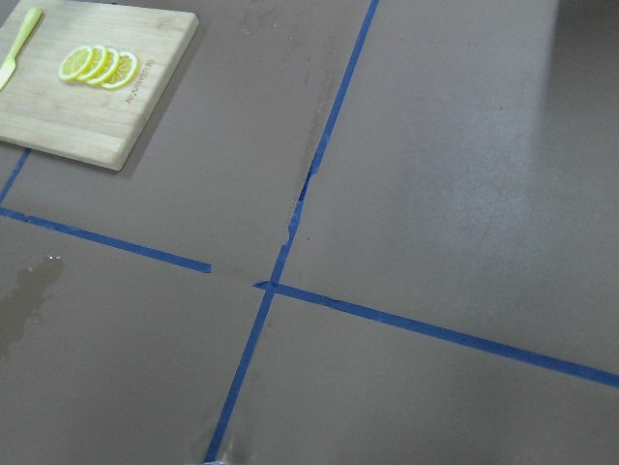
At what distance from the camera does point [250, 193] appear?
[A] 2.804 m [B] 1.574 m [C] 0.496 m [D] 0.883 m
C

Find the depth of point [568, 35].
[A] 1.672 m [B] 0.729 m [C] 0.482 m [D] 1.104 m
C

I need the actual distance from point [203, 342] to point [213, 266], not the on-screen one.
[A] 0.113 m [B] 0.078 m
B

